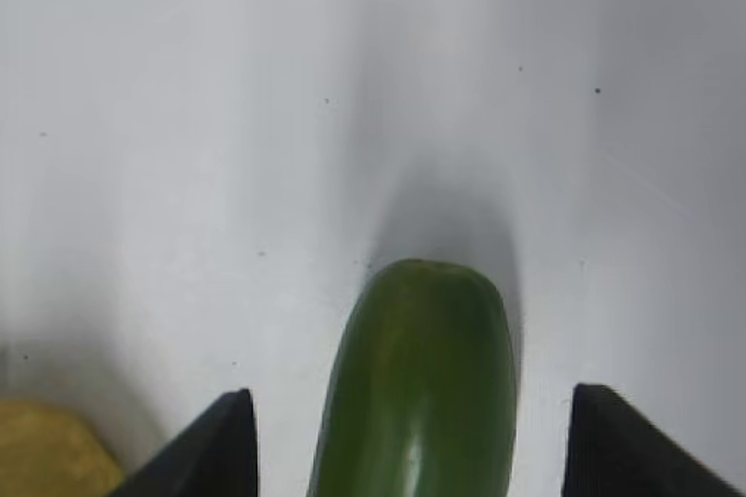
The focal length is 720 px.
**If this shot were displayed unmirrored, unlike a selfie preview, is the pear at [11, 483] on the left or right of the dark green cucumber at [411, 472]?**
Left

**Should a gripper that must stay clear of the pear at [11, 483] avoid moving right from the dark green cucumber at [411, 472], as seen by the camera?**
No

